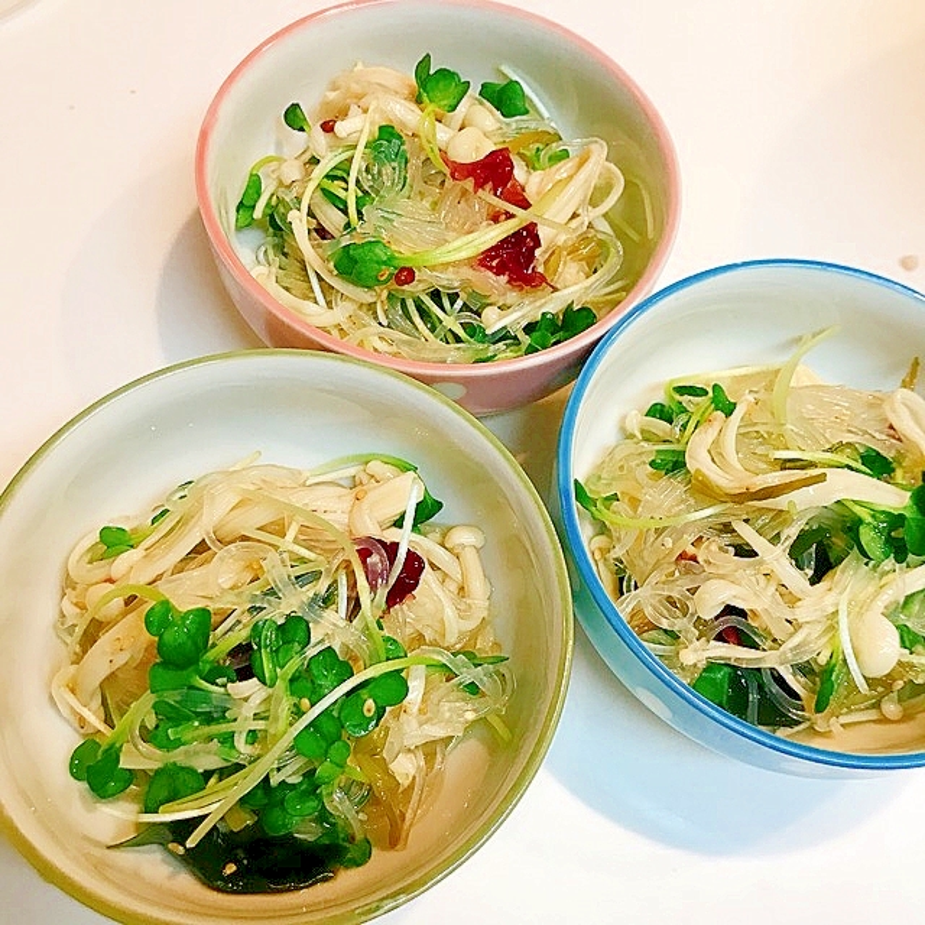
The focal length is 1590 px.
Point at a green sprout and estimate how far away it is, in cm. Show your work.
Position in the image: (440, 85)
Opposite edges: (415, 67), (460, 101)
Size in pixels = √((460 - 415)² + (101 - 67)²) = 56 px
Actual size ≈ 1.1 cm
Distance from the camera = focal length · actual size / size in pixels = 1590 · 1.1 / 56 = 31.2 cm
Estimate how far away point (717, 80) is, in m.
0.358
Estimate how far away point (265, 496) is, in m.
0.264
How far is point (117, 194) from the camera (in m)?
0.321
